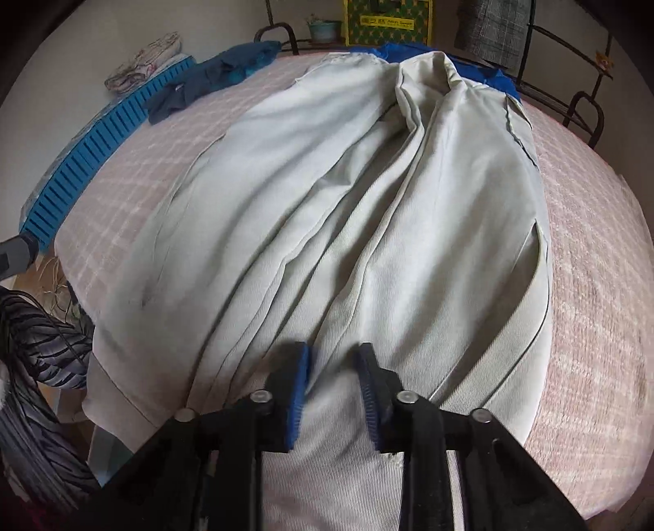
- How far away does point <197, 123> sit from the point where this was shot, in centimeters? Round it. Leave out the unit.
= 29
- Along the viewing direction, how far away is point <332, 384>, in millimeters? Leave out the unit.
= 109
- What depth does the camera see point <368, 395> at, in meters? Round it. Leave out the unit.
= 0.08
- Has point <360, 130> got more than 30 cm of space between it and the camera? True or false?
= false
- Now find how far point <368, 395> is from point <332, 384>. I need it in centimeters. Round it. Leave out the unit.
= 3
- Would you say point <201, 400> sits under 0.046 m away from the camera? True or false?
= false
